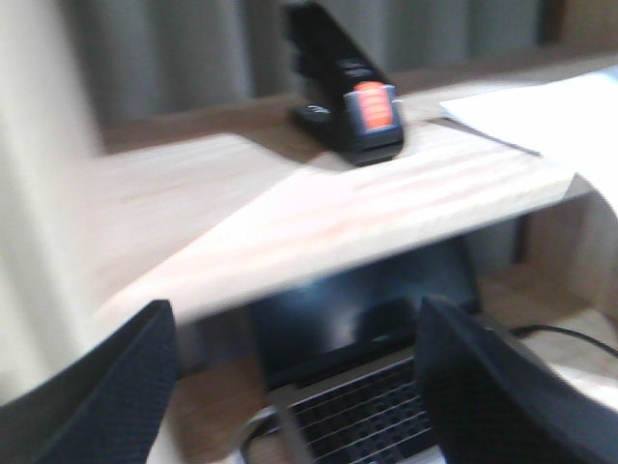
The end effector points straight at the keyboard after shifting 0.082 metres right and 0.321 metres down.
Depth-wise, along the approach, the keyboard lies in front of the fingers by 0.290 metres.
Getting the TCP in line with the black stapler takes 0.038 metres right and 0.018 metres up.
